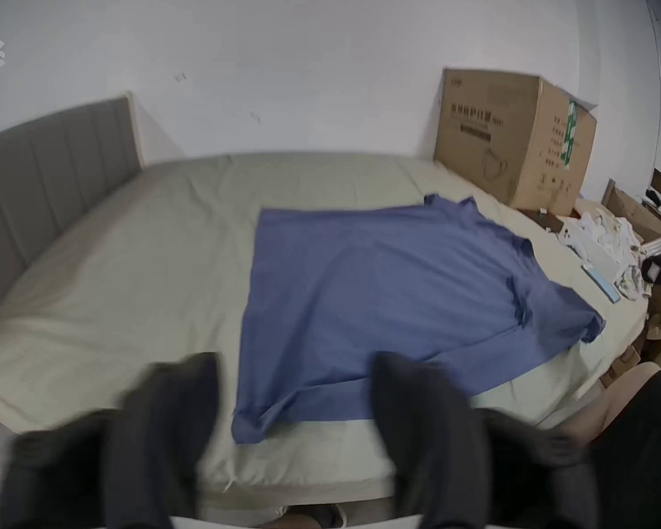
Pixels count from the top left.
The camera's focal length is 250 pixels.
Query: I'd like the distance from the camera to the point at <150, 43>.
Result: 62.3 cm.
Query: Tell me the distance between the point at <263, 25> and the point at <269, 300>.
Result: 112.6 cm.
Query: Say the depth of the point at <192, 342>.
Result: 28.5 cm.
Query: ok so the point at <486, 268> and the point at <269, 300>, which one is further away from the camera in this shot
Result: The point at <486, 268>.
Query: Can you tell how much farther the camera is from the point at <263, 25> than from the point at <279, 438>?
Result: 51.4 cm.
